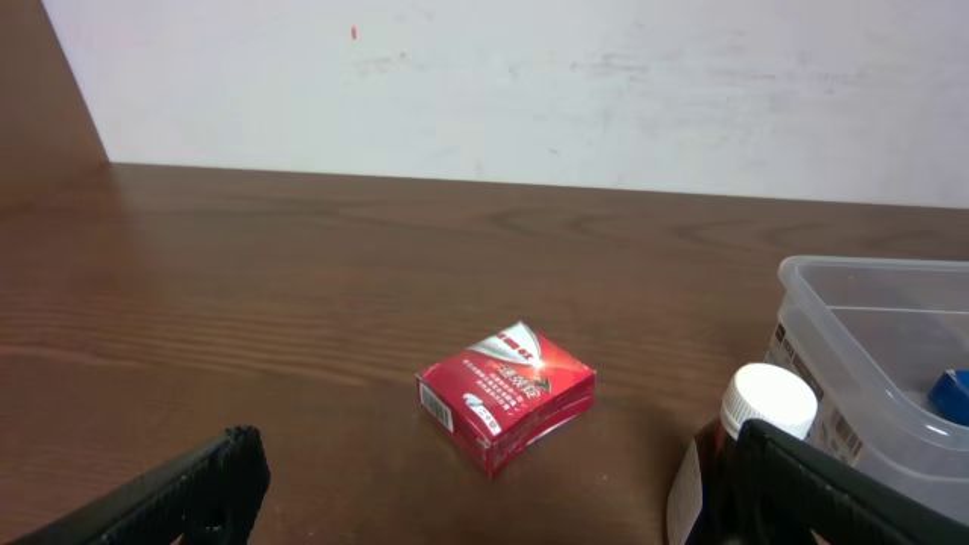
Tell me if the small red box would slide into a 5 cm opening without touching the sides. Yes or no? No
Can you see whether the small red box or the white cap is farther from the camera? The small red box
